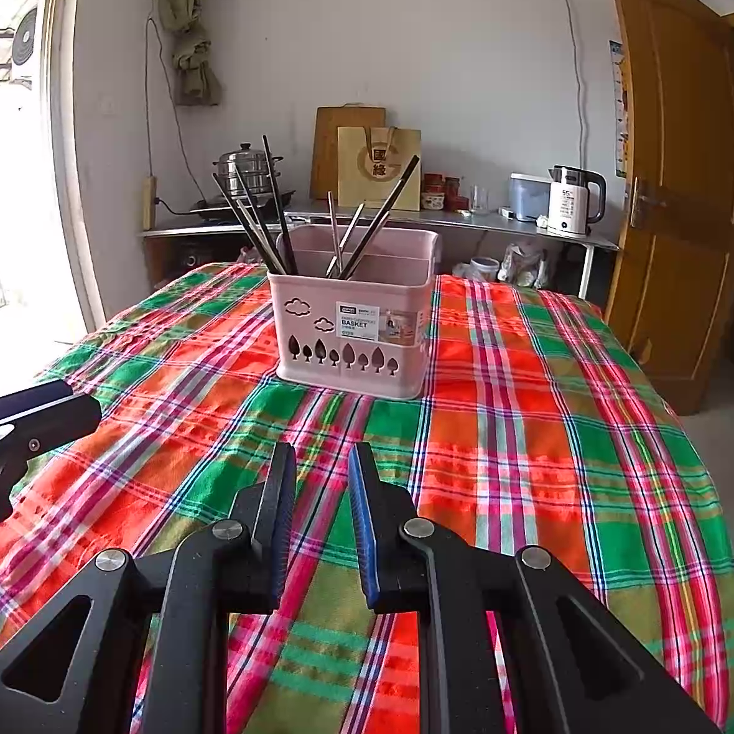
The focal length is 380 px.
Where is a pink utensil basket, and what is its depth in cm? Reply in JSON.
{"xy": [357, 333], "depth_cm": 34.1}
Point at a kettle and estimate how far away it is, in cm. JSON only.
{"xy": [568, 216], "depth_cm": 100.1}
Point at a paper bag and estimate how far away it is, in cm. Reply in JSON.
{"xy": [375, 157], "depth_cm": 127.1}
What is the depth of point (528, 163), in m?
1.316
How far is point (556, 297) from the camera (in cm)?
57.8
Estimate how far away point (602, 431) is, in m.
0.281
